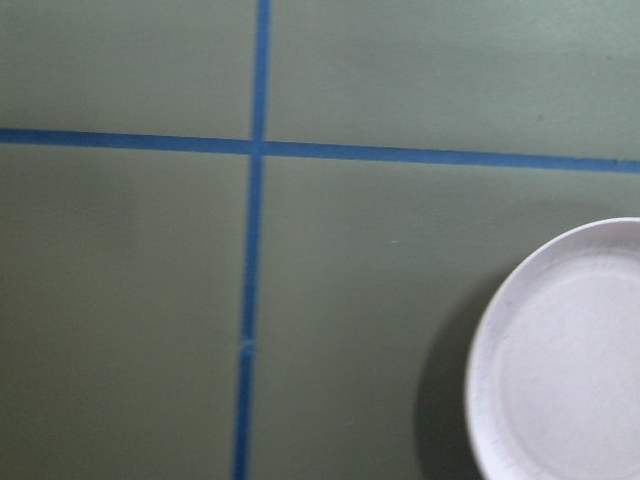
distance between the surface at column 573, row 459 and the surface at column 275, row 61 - 35.6 cm
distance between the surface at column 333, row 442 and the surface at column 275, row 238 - 14.7 cm
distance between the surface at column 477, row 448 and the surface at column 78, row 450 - 26.2 cm
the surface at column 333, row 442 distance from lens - 33.0 cm
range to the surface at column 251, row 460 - 32.3 cm
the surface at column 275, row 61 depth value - 33.4 cm
